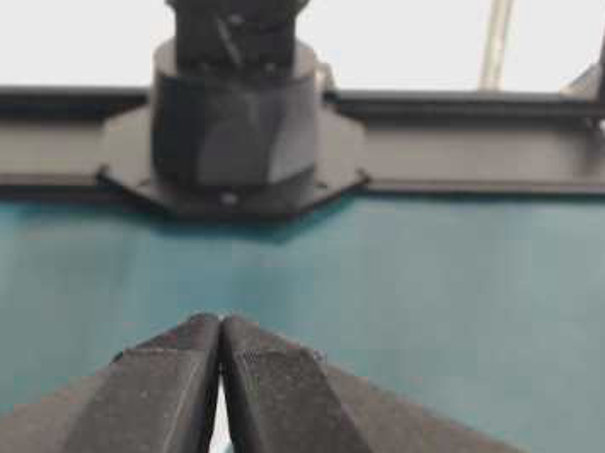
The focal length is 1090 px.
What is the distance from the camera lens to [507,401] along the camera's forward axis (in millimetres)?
622

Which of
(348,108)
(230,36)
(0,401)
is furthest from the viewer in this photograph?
(348,108)

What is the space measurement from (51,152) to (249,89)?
0.22 meters

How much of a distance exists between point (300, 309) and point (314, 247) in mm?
82

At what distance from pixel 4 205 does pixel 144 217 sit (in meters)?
0.11

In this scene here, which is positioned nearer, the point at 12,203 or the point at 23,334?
the point at 23,334

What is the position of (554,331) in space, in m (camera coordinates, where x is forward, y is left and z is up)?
(0.688, -0.158, -0.066)

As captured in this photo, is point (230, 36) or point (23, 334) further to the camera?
point (230, 36)

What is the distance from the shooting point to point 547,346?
26.51 inches

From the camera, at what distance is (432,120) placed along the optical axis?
993mm

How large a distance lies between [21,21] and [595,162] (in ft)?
2.71

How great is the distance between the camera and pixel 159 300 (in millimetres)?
700

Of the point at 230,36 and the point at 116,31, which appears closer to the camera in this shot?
the point at 230,36

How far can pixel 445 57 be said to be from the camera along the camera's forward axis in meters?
1.54

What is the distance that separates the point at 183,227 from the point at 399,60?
0.81 m

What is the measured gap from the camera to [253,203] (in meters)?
0.80

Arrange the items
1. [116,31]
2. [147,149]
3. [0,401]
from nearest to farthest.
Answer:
1. [0,401]
2. [147,149]
3. [116,31]

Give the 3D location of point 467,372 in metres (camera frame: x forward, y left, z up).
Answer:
(0.645, -0.098, -0.086)

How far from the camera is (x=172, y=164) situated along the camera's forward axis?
0.81 meters

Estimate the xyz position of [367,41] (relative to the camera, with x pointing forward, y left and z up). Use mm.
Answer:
(1522, -89, 255)

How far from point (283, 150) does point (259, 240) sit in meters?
0.08

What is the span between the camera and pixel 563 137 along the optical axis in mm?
966

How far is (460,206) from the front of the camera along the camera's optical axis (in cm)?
83.7
